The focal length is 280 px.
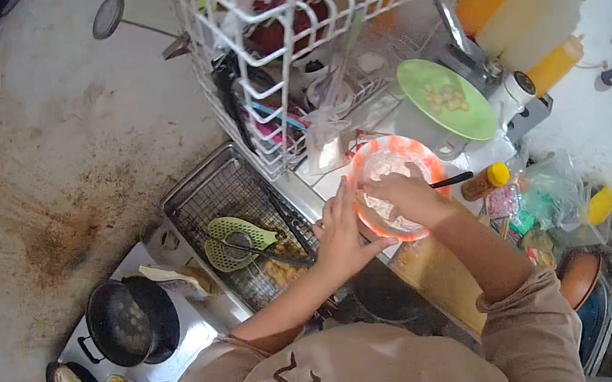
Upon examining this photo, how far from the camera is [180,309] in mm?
565

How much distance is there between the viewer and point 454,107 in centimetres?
40.9

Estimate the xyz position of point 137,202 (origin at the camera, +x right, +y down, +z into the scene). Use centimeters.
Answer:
(-41.5, 2.7, 57.9)

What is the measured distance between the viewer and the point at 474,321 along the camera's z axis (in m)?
0.414

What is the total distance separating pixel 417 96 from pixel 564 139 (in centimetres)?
45.6

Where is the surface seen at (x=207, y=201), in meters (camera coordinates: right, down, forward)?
(-0.271, 0.027, 0.721)

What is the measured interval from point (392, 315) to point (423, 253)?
0.743 m

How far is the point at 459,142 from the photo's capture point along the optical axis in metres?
0.535

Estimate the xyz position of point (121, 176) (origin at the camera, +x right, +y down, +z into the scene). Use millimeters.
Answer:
(-392, -30, 483)

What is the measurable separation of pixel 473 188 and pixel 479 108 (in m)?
0.164

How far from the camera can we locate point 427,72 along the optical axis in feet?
1.423

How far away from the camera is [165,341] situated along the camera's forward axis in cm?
52.9

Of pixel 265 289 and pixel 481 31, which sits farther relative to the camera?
pixel 265 289

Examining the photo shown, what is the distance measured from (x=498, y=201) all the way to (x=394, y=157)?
261mm

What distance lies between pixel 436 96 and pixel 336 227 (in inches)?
10.78

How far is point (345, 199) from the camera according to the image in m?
0.410

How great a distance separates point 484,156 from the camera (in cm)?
47.4

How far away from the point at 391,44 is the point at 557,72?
376mm

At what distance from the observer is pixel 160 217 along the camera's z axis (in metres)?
0.691
